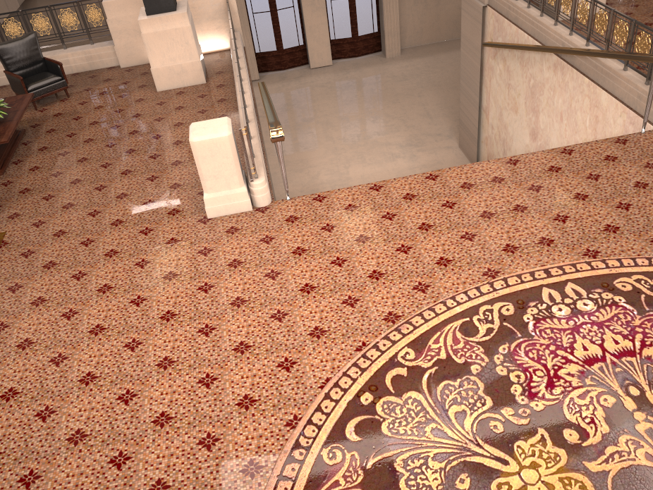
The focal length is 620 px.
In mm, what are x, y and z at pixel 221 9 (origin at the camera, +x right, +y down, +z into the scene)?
(-1608, -3576, 9917)

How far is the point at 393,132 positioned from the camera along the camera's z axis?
549 inches

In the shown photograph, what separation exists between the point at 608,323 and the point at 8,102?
7501 mm

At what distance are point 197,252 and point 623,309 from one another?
355 cm

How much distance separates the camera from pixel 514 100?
9980 mm

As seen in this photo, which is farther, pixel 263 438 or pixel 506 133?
pixel 506 133

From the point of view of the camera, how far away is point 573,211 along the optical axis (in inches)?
214

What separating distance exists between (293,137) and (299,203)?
27.9 ft

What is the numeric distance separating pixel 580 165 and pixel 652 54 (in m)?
1.27

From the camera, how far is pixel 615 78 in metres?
7.14

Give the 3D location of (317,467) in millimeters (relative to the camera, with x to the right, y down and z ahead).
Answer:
(-53, 1329, 3617)

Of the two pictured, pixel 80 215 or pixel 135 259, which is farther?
pixel 80 215

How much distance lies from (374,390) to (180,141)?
4.68 m

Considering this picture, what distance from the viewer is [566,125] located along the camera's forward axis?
27.5ft

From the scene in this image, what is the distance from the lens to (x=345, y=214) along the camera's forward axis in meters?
5.86

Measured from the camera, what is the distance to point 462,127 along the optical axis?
41.3 feet

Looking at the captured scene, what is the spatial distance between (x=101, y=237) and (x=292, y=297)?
2.23 m

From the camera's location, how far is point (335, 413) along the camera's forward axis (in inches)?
155

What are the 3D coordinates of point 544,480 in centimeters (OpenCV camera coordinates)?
(122, 132, 336)

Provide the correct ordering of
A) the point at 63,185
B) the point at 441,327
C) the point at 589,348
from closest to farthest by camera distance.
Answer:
the point at 589,348 → the point at 441,327 → the point at 63,185

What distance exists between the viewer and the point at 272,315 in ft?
15.7

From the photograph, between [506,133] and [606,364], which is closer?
[606,364]

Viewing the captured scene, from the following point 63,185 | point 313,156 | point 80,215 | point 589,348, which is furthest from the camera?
point 313,156
